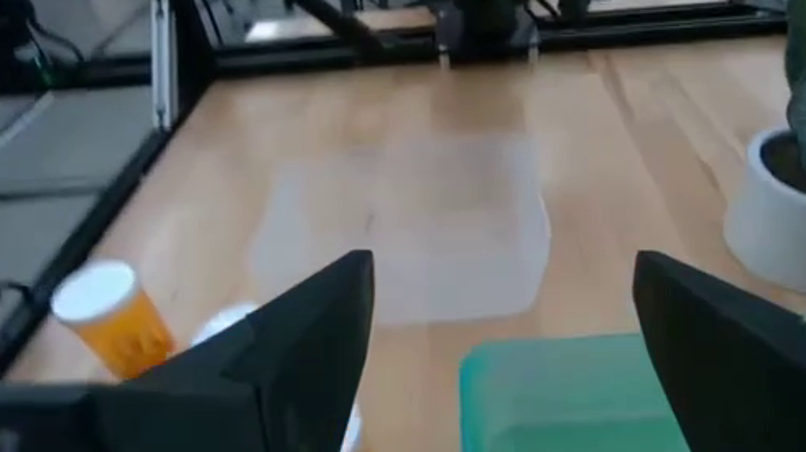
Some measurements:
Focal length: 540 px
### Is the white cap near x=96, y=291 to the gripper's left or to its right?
left

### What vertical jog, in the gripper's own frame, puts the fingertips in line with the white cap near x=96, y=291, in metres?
0.108 down

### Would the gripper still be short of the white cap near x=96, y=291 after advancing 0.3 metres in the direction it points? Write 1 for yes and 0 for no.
0

